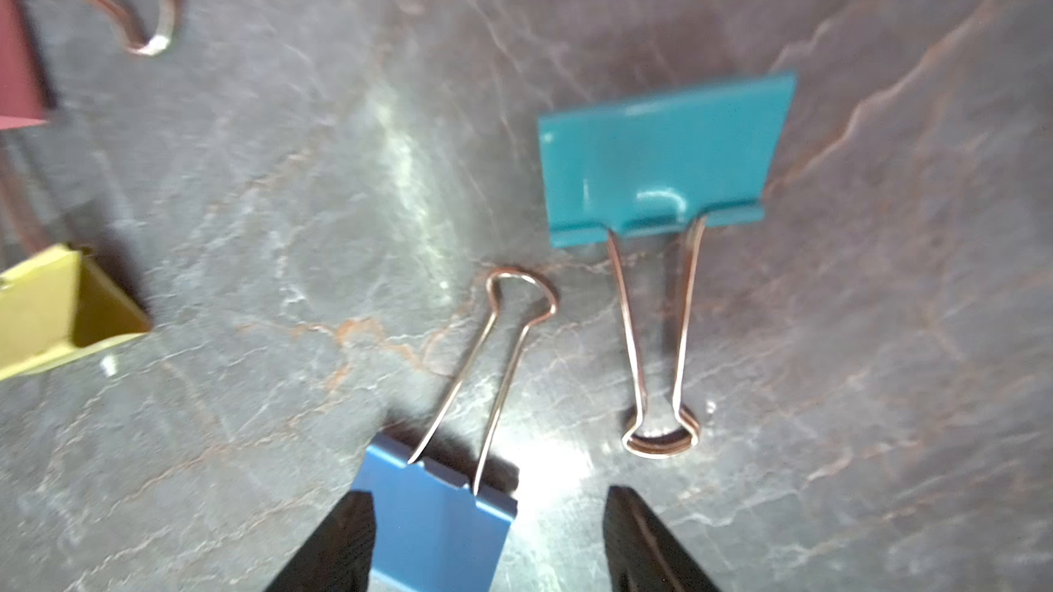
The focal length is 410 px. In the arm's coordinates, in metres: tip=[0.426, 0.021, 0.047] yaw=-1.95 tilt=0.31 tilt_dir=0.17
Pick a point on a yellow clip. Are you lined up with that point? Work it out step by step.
Yellow clip: at (54, 313)
Going straight down, the gripper lands at: (505, 428)
Gap right in the image ≈ -0.135 m
Gap up in the image ≈ 0.034 m
Image right, in the arm's axes = (cos(yaw), sin(yaw)) = (cos(-1.95), sin(-1.95)) = (-0.370, -0.929)
Image up, in the arm's axes = (-sin(yaw), cos(yaw)) = (0.929, -0.370)
Move = gap right · image right + gap up · image up = -0.135 · (-0.370, -0.929) + 0.034 · (0.929, -0.370) = (0.082, 0.113) m
Goal = tip + move = (0.426, 0.021) + (0.082, 0.113) = (0.508, 0.134) m
Distance to move = √(0.082² + 0.113²) = 0.140 m
Lined up (within 0.02 m)? 0.140 ≥ 0.02, so no
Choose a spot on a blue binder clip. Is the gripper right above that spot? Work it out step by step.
Blue binder clip: at (444, 522)
Going straight down, the gripper lands at: (505, 428)
Gap right in the image ≈ -0.016 m
Gap up in the image ≈ -0.024 m
Image right, in the arm's axes = (cos(yaw), sin(yaw)) = (cos(-1.95), sin(-1.95)) = (-0.370, -0.929)
Image up, in the arm's axes = (-sin(yaw), cos(yaw)) = (0.929, -0.370)
Move = gap right · image right + gap up · image up = -0.016 · (-0.370, -0.929) + (-0.024) · (0.929, -0.370) = (-0.016, 0.024) m
Goal = tip + move = (0.426, 0.021) + (-0.016, 0.024) = (0.410, 0.045) m
Distance to move = √((-0.016)² + 0.024²) = 0.029 m
Lined up (within 0.02 m)? 0.029 ≥ 0.02, so no
